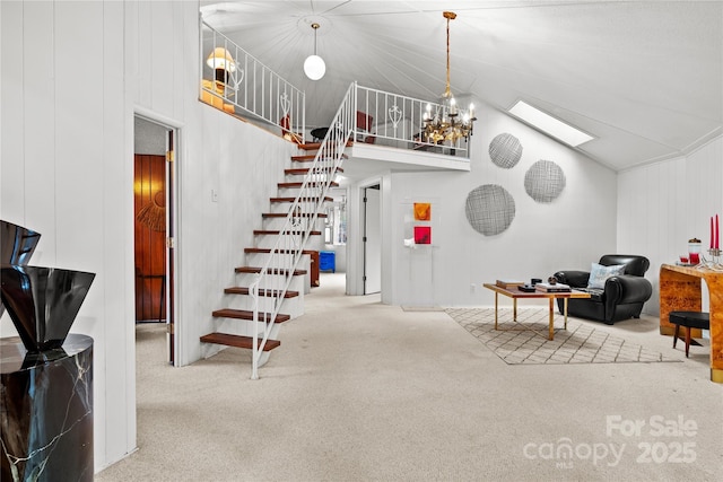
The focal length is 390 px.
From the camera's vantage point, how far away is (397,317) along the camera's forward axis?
5.52 meters

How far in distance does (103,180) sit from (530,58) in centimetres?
438

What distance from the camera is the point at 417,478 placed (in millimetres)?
1852

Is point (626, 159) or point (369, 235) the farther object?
point (369, 235)

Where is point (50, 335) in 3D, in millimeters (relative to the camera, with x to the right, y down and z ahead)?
(-1044, 318, 1304)

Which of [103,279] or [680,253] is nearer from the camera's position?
[103,279]

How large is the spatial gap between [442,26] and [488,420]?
13.4ft

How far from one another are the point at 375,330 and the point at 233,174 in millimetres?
2461

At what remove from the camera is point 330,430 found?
230cm

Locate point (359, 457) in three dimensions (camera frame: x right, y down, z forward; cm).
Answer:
(-1, 113, 202)

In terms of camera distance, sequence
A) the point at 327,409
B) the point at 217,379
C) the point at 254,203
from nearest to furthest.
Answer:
the point at 327,409 < the point at 217,379 < the point at 254,203

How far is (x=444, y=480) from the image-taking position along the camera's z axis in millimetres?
1841

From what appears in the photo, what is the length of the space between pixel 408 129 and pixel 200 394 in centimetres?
640

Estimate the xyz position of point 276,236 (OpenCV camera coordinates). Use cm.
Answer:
(-100, -5, 457)

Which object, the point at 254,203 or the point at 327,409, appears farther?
the point at 254,203

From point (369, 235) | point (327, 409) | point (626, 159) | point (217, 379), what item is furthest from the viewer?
point (369, 235)

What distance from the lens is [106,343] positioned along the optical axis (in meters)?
2.05

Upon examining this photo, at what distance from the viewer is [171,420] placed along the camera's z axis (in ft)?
7.93

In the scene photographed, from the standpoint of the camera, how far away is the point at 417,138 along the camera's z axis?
705cm

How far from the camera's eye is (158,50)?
9.24 ft

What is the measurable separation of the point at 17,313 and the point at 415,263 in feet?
18.3

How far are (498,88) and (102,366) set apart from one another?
223 inches

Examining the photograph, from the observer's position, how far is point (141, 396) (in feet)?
9.05
